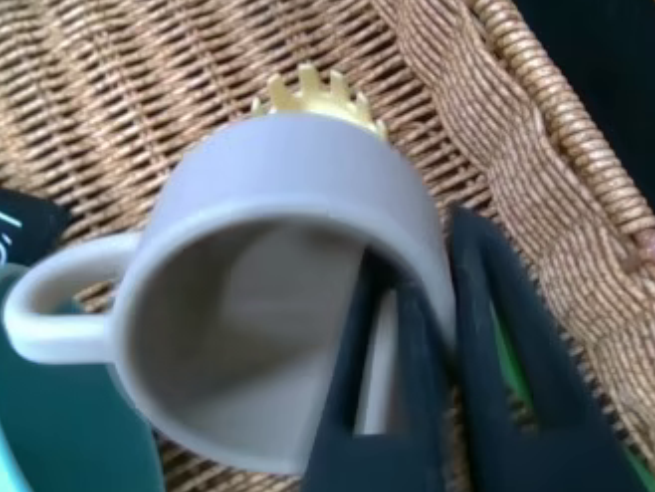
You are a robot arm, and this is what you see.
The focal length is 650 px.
What is the distance between the camera and the surface at (409,76)? Measure in m. Reply in plain English. Answer: It's 0.225 m away.
How much further from the lens than the surface at (283,323) is the surface at (502,164)? Measure in m. Reply in plain English. Answer: Just about 0.043 m.
I'd like to know which is nearer the camera: the surface at (261,20) or the surface at (496,88). Reply in plain English. Answer: The closer one is the surface at (496,88).
Checking: how far is the surface at (654,267) from my camera right now? Measure in m. Reply in plain English. Answer: Somewhere near 0.143 m.
